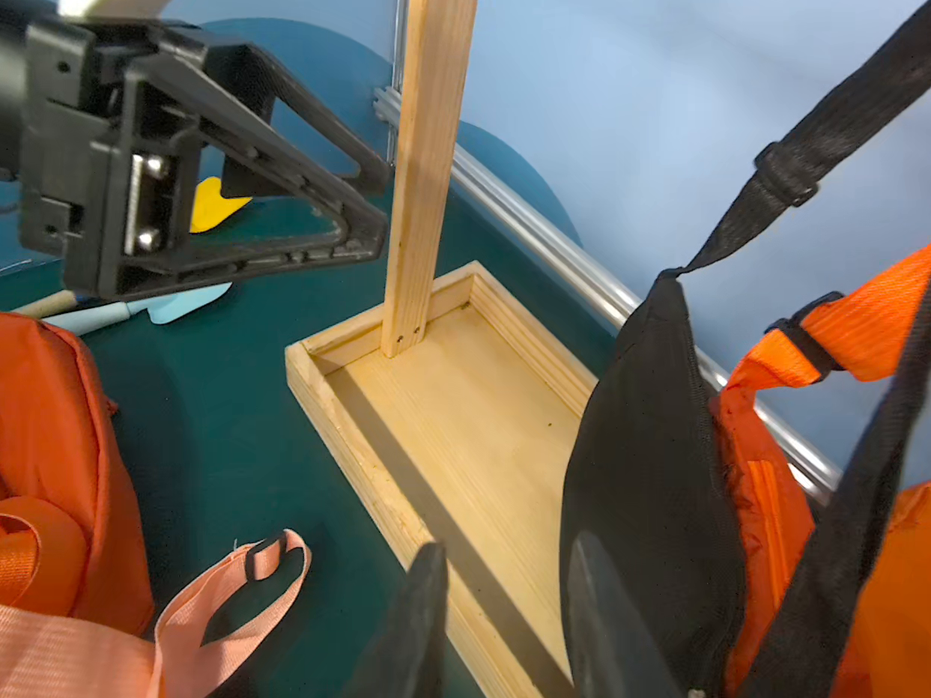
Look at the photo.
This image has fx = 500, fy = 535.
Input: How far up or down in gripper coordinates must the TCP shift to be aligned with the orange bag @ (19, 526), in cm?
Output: Move the gripper 16.5 cm down.
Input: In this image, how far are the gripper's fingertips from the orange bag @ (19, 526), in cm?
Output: That's about 36.5 cm.
